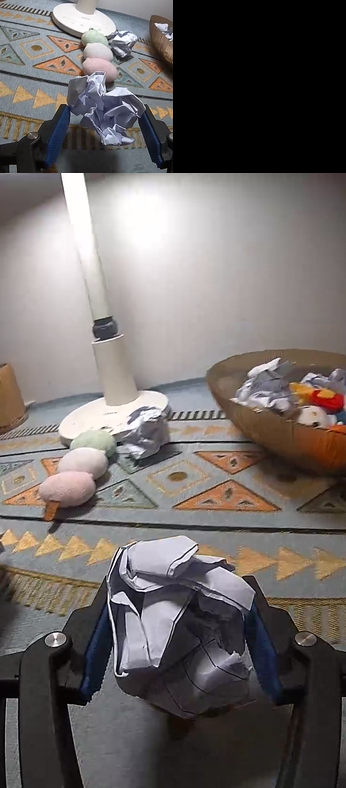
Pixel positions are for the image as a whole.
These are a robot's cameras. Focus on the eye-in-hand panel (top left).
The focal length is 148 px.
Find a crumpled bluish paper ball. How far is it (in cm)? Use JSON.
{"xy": [104, 108], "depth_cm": 11.0}
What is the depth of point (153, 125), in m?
0.09
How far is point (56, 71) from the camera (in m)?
0.21
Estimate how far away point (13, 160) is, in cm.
6.1
